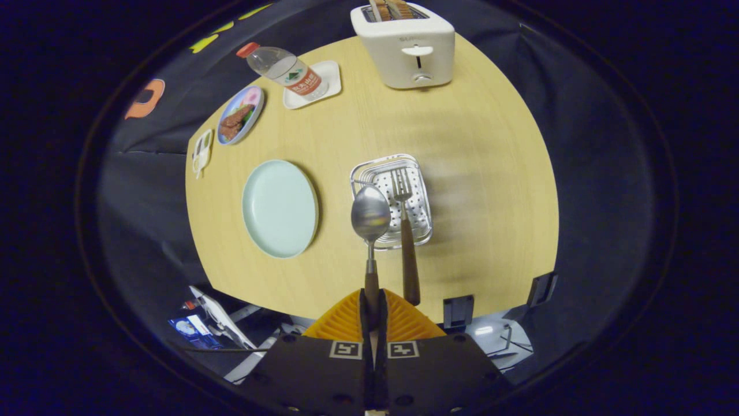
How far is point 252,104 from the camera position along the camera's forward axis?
0.321 metres

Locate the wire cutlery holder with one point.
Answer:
[391, 200]

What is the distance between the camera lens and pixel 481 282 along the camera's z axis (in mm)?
253

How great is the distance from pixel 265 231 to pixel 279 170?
152 mm

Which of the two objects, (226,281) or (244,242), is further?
(226,281)

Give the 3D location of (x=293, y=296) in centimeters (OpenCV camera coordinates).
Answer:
(-19.1, 23.0, 36.3)

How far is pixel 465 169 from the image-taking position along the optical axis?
0.251 m

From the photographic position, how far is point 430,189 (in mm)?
267

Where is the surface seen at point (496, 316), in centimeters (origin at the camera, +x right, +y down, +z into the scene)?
(64.0, 63.2, 65.4)

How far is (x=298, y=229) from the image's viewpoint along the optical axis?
1.072 feet

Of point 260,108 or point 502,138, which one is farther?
point 260,108

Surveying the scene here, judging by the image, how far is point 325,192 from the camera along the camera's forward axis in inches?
12.26

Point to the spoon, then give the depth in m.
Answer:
(370, 222), 0.172 m

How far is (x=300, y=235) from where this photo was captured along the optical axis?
32.7 centimetres

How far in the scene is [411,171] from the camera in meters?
0.260

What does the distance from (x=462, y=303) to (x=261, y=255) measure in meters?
0.438

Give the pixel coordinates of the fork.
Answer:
[406, 231]

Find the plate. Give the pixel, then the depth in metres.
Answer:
(280,208), 0.335 metres

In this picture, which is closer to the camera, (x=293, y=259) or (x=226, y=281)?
(x=293, y=259)

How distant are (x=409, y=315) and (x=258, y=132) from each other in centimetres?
48.7

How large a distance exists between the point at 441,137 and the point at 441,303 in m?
0.316
